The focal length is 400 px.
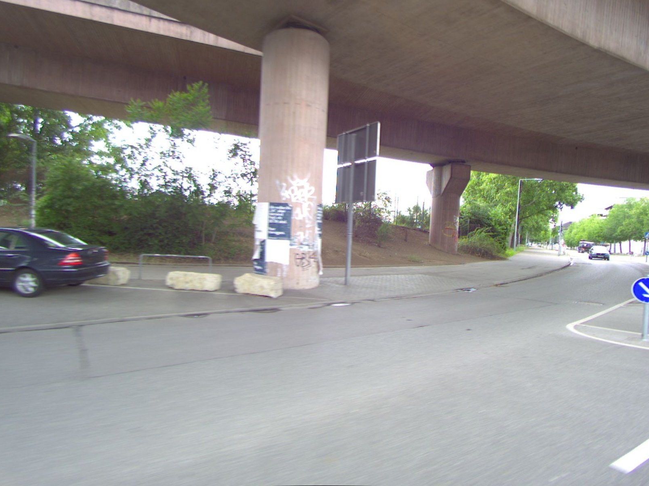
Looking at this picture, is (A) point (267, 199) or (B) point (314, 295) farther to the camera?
(A) point (267, 199)

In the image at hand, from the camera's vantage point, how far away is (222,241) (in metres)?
18.2

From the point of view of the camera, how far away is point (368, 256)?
20.3 metres

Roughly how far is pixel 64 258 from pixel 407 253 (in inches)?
674

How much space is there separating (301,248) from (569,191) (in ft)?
171

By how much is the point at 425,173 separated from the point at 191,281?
77.0 ft

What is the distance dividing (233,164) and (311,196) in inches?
316

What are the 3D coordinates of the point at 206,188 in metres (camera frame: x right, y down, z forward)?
(-5.86, -2.61, 19.88)

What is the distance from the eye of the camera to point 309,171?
11.3m

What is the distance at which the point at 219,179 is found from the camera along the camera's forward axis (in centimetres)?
1836

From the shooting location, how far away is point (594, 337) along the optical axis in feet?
21.7

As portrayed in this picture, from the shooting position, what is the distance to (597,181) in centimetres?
3239

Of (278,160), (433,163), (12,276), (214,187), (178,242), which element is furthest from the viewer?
(433,163)

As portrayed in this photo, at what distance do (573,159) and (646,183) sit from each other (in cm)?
760

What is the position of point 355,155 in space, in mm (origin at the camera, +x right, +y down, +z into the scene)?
(1009, -2688, 12748)

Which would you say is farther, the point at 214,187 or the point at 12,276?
the point at 214,187

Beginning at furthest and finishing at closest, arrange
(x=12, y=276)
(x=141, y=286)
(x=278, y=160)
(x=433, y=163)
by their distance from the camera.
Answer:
(x=433, y=163), (x=278, y=160), (x=141, y=286), (x=12, y=276)

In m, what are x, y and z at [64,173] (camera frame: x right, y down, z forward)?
(-10.00, -2.56, 15.43)

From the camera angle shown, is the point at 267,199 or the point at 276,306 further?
the point at 267,199

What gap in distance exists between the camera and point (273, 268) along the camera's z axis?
1120 centimetres

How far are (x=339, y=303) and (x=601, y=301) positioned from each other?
7.03 metres

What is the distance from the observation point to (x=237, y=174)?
17.6m

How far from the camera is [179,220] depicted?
650 inches
